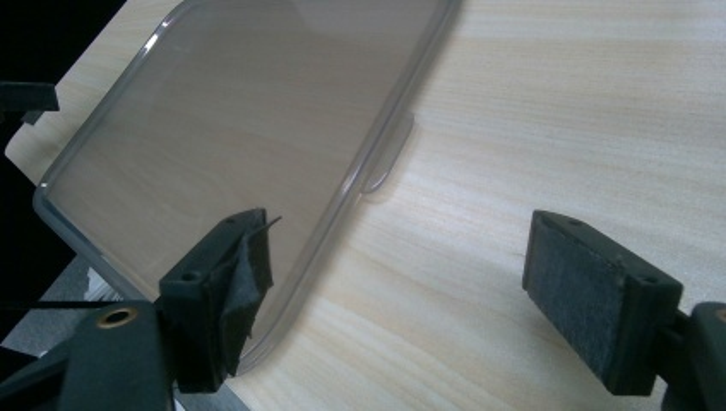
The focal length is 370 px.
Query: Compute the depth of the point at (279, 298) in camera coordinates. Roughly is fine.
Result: It's 0.17m away.
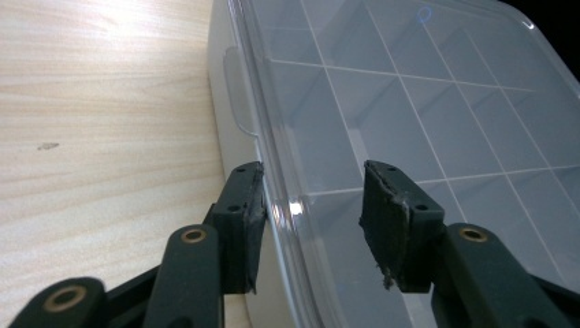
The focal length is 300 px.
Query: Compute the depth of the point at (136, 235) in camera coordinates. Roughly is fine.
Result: It's 0.15m away.
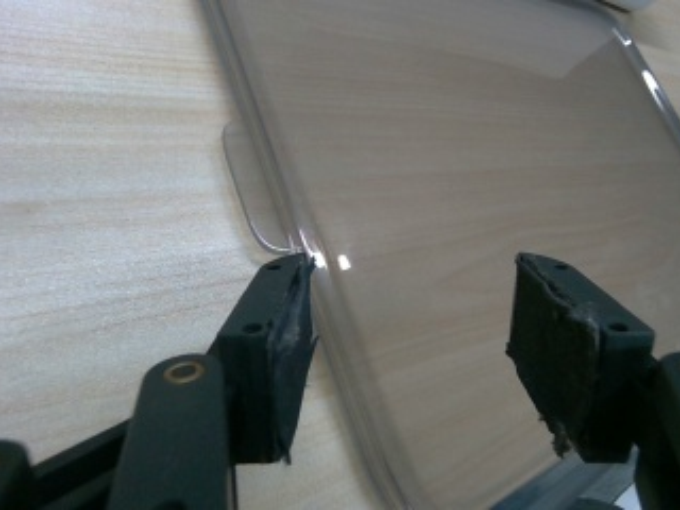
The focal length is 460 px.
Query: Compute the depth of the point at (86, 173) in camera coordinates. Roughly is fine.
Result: It's 0.12m away.
